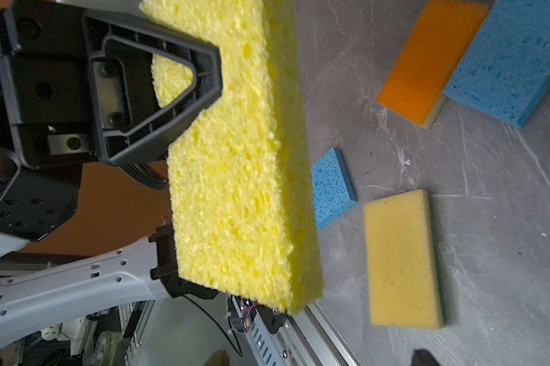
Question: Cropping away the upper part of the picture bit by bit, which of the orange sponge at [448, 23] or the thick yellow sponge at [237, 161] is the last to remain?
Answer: The thick yellow sponge.

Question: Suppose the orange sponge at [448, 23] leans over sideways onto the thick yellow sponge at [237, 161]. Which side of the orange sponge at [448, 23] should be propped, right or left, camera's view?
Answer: Left.

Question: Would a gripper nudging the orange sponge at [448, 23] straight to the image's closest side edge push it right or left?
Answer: Right.

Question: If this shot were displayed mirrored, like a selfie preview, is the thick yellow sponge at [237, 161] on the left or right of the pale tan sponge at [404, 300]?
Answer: Right.

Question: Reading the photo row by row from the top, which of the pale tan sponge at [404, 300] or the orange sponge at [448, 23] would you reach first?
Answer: The orange sponge.

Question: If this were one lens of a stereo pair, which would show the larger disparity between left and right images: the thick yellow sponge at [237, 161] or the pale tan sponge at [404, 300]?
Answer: The thick yellow sponge.

